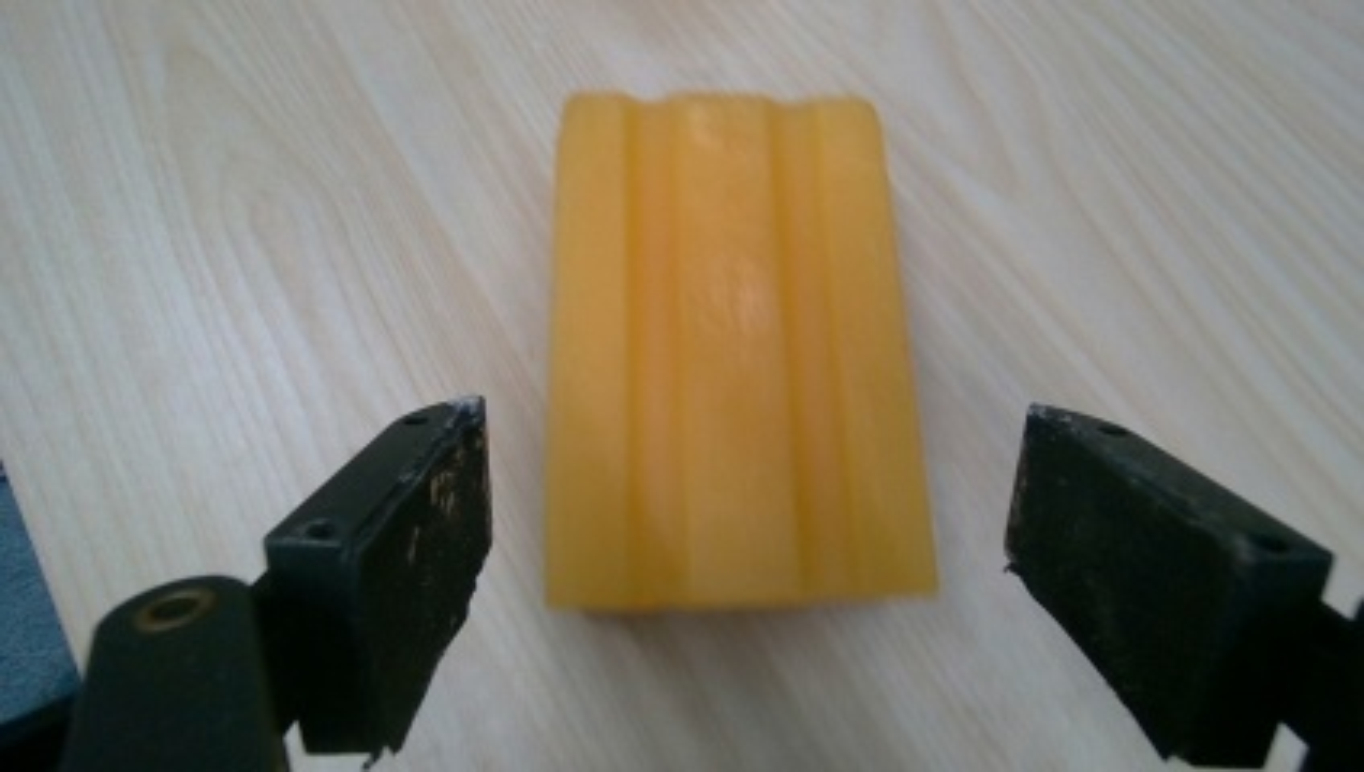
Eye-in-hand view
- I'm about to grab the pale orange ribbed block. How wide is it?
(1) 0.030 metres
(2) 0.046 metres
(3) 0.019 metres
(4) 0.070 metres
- 4
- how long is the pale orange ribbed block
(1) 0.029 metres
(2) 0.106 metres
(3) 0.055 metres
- 2
